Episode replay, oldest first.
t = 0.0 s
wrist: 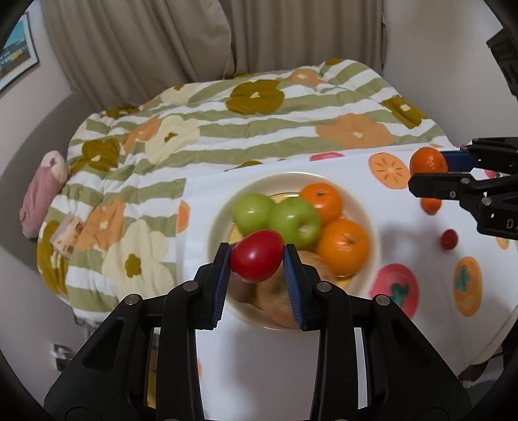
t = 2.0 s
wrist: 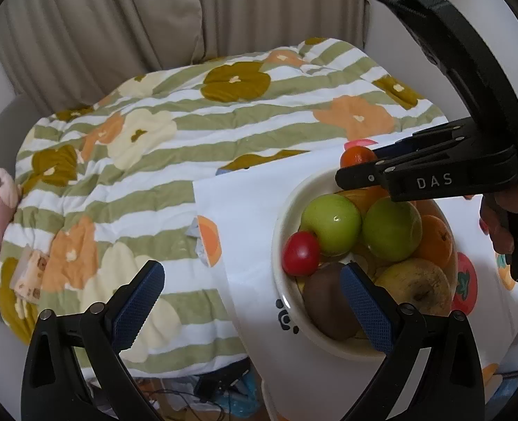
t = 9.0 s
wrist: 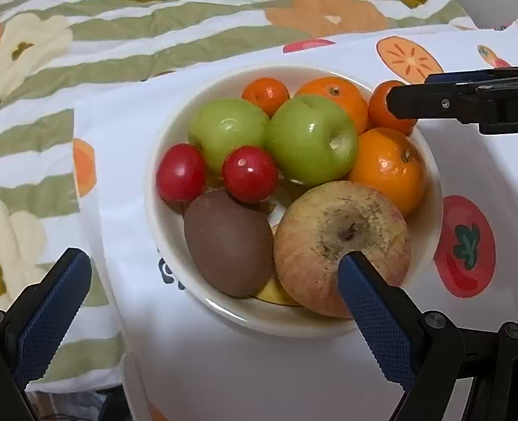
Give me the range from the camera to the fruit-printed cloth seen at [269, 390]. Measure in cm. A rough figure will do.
17

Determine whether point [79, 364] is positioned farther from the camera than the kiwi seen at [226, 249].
yes

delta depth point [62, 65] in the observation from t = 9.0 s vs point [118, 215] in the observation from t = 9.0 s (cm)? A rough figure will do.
29

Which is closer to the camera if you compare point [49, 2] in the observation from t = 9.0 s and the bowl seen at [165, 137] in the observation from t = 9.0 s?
bowl seen at [165, 137] in the observation from t = 9.0 s

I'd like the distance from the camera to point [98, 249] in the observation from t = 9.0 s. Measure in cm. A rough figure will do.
19

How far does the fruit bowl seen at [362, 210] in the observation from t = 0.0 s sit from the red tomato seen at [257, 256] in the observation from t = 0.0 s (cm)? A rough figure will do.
17

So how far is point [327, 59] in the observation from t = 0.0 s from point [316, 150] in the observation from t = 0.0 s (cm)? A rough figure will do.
92

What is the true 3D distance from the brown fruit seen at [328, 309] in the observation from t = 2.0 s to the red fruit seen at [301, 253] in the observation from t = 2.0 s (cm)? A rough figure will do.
5

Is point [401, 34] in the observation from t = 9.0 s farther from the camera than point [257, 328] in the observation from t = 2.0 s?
yes

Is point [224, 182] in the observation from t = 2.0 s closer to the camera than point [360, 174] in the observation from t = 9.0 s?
no

